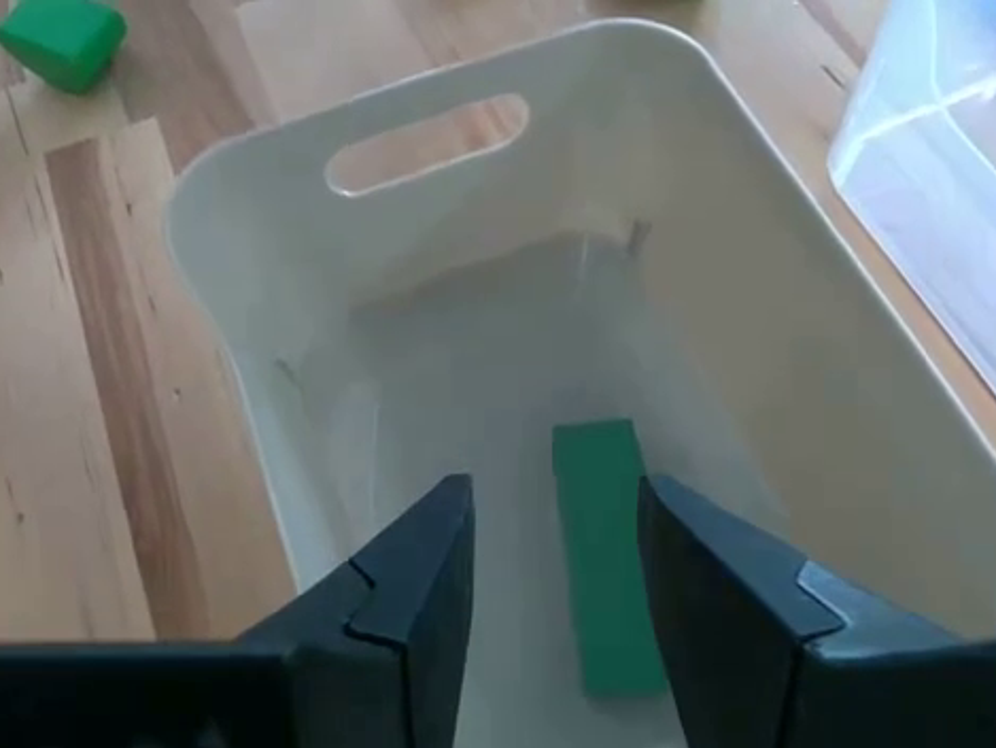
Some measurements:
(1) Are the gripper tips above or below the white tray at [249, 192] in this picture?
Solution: below
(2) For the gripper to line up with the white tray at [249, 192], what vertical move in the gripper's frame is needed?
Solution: up by 40 millimeters
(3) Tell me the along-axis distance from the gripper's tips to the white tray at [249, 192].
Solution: 83 millimeters
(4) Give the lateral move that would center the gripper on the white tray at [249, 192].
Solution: left by 73 millimeters
